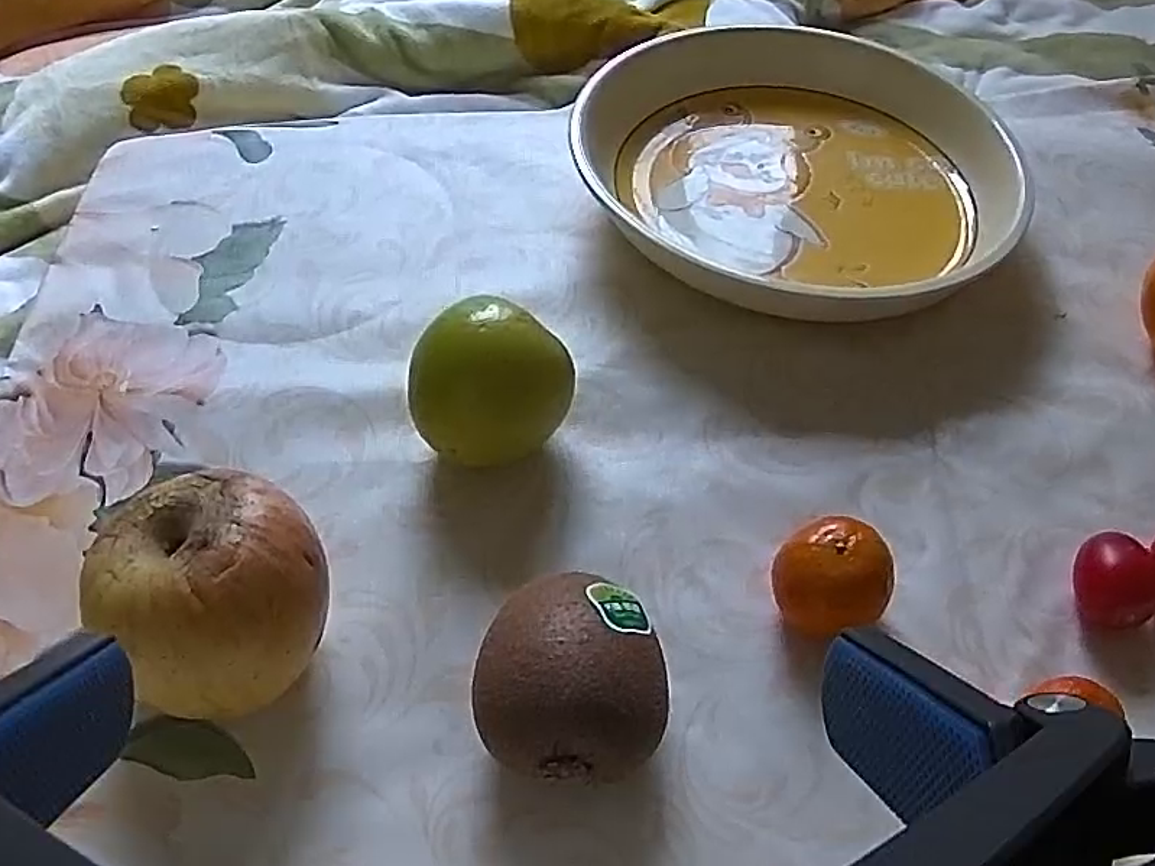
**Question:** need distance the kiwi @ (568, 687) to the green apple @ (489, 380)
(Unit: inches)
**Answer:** I'd say 4.2 in.

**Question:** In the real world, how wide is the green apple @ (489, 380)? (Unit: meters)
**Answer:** My estimate is 0.052 m.

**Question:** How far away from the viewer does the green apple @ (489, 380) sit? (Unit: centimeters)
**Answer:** About 33.4 cm.

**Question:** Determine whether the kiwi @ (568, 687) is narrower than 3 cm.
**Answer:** Nope

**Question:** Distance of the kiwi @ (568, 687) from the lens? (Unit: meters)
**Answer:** Roughly 0.264 m.

